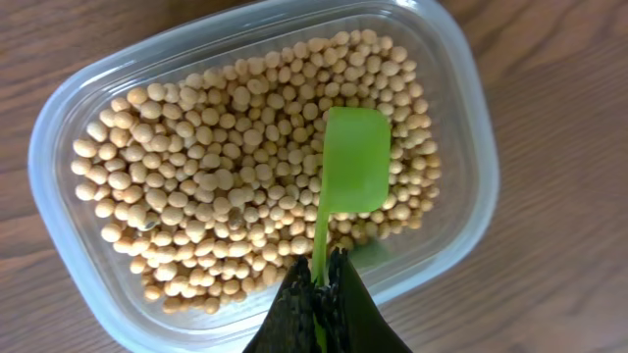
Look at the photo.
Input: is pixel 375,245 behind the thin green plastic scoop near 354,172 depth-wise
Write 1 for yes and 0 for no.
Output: 1
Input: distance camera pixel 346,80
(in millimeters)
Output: approx. 134 mm
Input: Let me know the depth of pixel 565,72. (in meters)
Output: approx. 0.205 m
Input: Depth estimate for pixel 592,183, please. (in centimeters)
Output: approx. 21.8 cm
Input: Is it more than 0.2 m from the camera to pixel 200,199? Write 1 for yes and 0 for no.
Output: 0
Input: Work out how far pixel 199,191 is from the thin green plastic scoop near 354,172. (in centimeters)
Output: approx. 5.9 cm
